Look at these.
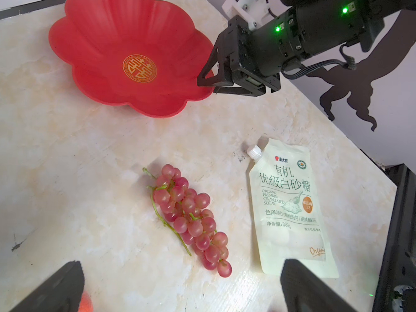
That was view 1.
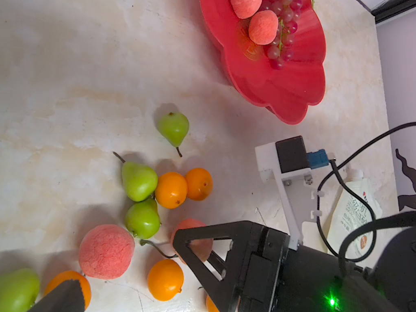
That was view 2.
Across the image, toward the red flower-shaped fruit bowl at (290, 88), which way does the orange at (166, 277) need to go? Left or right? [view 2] right
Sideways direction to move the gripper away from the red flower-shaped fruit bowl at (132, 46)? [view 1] right
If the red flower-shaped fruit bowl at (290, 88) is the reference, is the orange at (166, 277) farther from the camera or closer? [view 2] closer
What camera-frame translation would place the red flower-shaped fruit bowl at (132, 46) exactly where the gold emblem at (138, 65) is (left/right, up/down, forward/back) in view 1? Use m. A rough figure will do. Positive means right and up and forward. [0.01, -0.04, -0.01]
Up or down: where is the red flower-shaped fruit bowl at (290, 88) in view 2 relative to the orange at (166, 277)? up
